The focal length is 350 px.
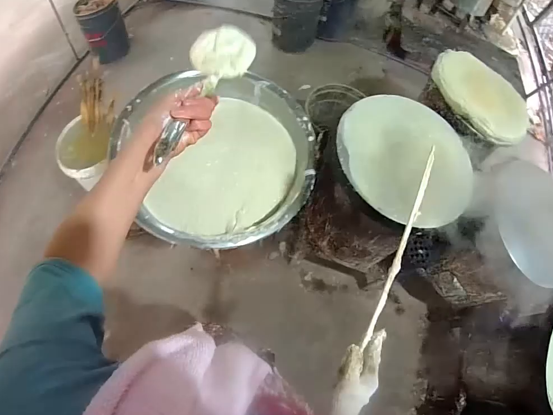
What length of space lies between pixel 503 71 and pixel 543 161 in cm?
68.7

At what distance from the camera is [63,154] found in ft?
3.212

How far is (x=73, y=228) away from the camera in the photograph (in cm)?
34.9

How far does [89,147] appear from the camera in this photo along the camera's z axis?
3.433 feet

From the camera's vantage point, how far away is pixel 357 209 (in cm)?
84.0

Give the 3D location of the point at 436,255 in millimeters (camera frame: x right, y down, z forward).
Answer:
(543, 149, 1079)

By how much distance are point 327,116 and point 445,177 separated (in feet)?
2.407

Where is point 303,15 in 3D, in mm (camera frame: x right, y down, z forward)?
(156, -1097, 1749)

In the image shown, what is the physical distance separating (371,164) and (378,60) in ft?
5.194

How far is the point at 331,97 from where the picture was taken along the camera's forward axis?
1404 mm

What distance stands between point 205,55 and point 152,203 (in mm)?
482

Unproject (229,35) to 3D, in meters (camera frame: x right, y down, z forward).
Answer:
(-0.077, -0.293, 0.530)

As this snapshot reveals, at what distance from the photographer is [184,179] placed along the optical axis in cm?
91.3

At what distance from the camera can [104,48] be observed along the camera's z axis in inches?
71.31

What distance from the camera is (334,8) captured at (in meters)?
1.852

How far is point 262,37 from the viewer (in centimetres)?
194.9

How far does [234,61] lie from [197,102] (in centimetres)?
16.2

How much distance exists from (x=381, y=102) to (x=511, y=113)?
0.528 m
